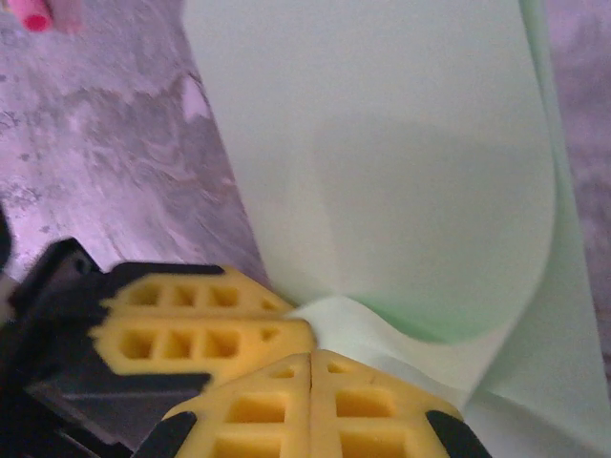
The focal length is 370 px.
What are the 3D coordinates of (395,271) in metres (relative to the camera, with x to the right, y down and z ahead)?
(0.023, 0.011, 0.095)

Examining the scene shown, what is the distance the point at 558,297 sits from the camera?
0.225 feet

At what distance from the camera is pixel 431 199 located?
3.26 inches

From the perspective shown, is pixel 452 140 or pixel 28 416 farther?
pixel 28 416

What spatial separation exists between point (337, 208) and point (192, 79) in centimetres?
8.9

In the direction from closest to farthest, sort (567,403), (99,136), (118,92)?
(567,403) → (118,92) → (99,136)

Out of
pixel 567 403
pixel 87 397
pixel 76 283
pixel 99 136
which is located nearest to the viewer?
pixel 567 403

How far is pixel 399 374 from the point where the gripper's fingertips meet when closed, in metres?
0.03

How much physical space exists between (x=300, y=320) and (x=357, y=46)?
3.17 inches

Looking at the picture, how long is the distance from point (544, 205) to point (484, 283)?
0.067ft

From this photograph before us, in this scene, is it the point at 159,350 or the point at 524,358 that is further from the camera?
the point at 159,350

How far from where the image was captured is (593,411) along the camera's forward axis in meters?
0.07

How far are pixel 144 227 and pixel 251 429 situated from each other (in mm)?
211

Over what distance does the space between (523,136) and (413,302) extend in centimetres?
4.6

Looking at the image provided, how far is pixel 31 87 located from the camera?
17.08 inches

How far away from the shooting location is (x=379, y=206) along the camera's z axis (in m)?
0.09

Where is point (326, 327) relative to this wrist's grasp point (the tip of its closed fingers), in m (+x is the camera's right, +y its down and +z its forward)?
(0.005, -0.005, 0.023)

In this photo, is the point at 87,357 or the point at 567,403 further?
the point at 87,357

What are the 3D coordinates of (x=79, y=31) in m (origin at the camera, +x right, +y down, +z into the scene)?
(-0.150, -0.131, 0.244)

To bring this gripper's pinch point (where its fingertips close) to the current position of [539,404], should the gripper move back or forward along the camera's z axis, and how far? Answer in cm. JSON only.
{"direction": "back", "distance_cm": 1.7}

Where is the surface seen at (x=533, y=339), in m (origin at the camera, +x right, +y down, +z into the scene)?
(0.045, 0.022, 0.074)

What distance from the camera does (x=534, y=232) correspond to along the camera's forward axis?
69mm

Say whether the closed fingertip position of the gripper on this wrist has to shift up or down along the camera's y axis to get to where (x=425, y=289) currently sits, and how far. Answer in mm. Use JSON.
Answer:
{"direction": "up", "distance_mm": 21}

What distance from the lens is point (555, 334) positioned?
0.231 ft

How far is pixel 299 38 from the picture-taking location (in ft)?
0.33

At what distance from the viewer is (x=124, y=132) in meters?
0.23

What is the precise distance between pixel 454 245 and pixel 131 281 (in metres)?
0.10
